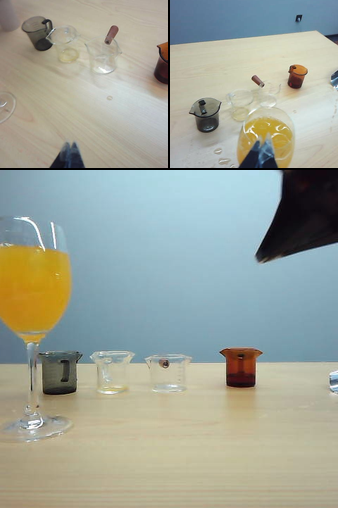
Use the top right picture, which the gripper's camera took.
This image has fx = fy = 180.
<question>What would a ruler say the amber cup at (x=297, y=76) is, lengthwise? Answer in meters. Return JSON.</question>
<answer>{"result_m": 0.08}</answer>
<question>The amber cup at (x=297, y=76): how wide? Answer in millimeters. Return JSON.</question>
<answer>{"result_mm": 49}</answer>
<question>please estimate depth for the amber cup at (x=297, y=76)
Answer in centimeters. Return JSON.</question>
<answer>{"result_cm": 56}</answer>
